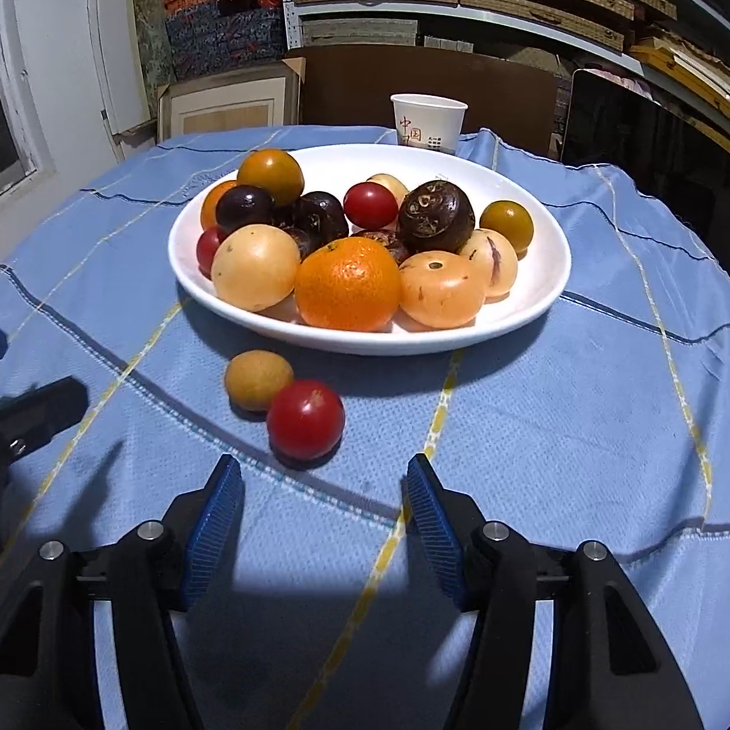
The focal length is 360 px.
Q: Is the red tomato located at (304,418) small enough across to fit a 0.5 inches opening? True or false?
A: false
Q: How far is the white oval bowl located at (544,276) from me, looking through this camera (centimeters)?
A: 16.8
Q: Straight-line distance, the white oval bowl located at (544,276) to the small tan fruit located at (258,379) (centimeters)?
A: 16.1
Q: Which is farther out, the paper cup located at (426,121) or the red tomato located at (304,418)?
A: paper cup
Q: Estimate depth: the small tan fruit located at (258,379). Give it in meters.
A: 0.138
